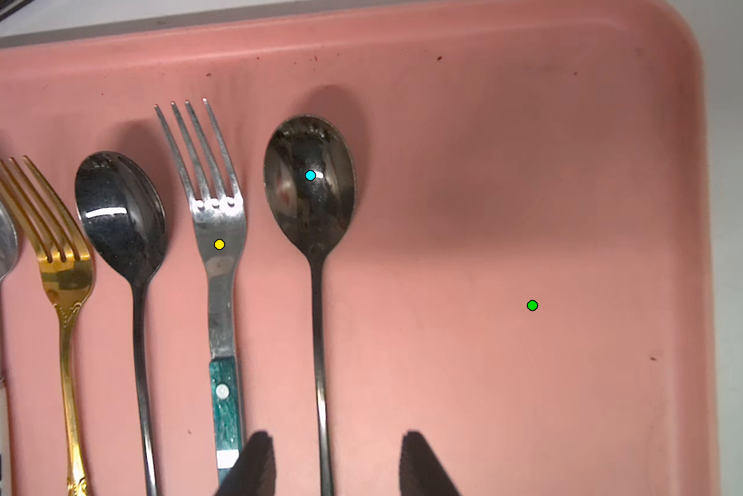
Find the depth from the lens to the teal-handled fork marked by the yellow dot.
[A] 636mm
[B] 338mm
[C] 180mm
[C] 180mm
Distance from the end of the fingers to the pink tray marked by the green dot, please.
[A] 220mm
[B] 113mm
[B] 113mm
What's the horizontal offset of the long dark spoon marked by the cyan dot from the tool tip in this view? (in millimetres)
11mm to the left
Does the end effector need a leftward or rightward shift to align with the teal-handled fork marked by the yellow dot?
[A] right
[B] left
[B] left
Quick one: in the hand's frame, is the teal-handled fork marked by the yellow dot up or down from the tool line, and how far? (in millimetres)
1mm up
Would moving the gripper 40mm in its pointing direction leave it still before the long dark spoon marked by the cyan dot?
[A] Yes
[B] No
[A] Yes
